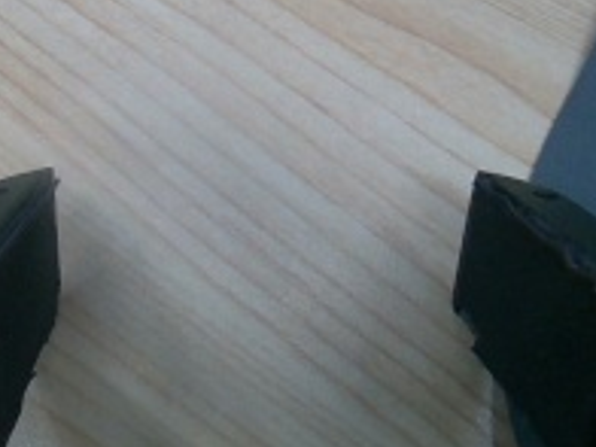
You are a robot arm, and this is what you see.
Operator: Give the depth of the spot at pixel (190, 47) relative to the camera.
Robot: Around 12.9 centimetres.
Operator: depth of the spot at pixel (582, 25) relative to the spot at pixel (253, 235), how much more
Robot: Around 3.0 centimetres.
Operator: Give me the range from the camera to the spot at pixel (491, 342).
Robot: Around 9.7 centimetres.
Operator: How far are the spot at pixel (582, 25) and the spot at pixel (272, 214) from each other?
Robot: Around 7.9 centimetres.
Operator: What's the camera depth reading for the spot at pixel (460, 174)?
Robot: Around 12.5 centimetres.
